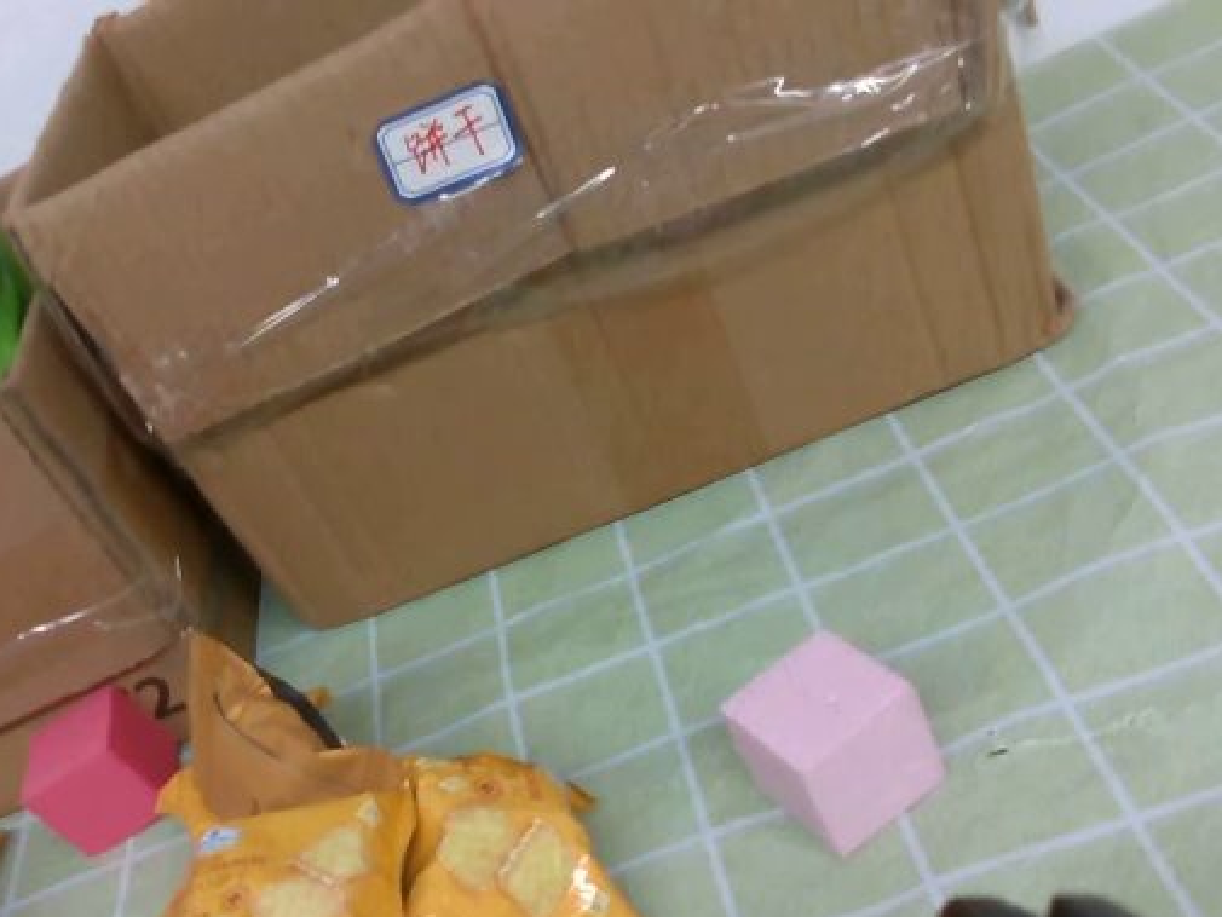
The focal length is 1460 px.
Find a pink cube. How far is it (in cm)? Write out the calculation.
Location: (833, 734)
Edges: (780, 661), (896, 816)
Size in pixels = √((896 − 780)² + (816 − 661)²) = 194 px
Actual size ≈ 4.9 cm
Distance from the camera = focal length × actual size ÷ size in pixels = 1460 × 4.9 ÷ 194 = 36.9 cm
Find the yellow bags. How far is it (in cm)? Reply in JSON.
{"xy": [395, 884], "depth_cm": 36.6}
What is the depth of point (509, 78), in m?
0.41
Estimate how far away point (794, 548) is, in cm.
47.6
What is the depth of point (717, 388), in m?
0.49
